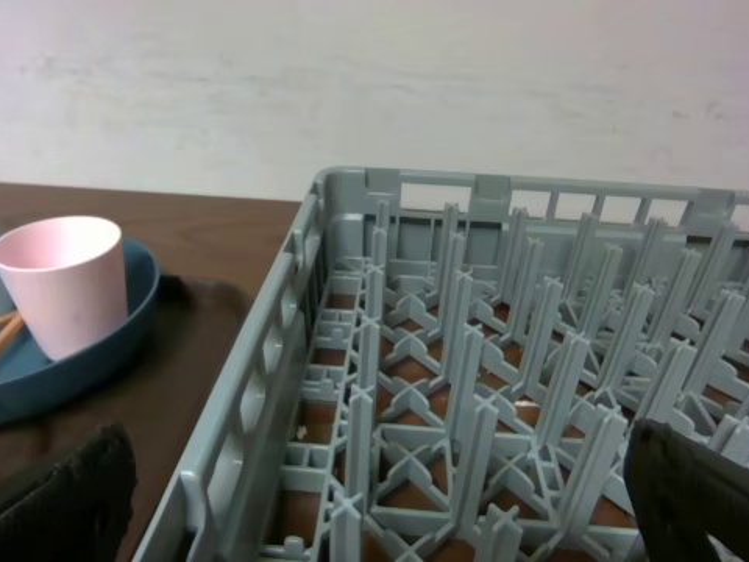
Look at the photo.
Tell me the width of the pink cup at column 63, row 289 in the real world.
6.9cm.

